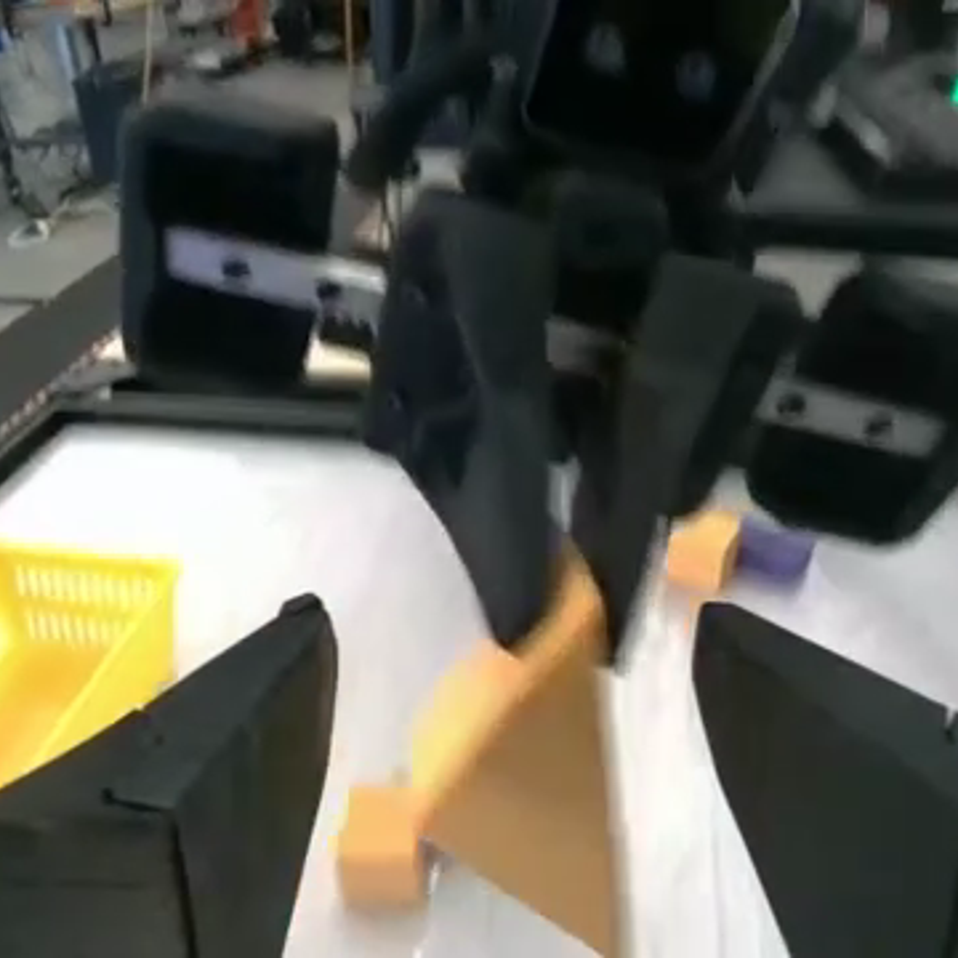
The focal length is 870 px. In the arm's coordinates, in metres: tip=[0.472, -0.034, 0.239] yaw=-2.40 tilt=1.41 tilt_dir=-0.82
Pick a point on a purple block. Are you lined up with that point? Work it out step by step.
Purple block: pixel (773, 557)
Spot straight below the gripper: (517, 752)
Offset right in the image ≈ 0.160 m
Offset up in the image ≈ 0.295 m
Image right, in the arm's axes = (cos(yaw), sin(yaw)) = (cos(-2.40), sin(-2.40)) = (-0.737, -0.675)
Image up, in the arm's axes = (-sin(yaw), cos(yaw)) = (0.675, -0.737)
Move = offset right · image right + offset up · image up = 0.160 · (-0.737, -0.675) + 0.295 · (0.675, -0.737) = (0.081, -0.325) m
Target = tip + move = (0.472, -0.034) + (0.081, -0.325) = (0.553, -0.359) m
Distance to move = √(0.081² + (-0.325)²) = 0.335 m
Lined up (within 0.02 m)? 0.335 ≥ 0.02, so no
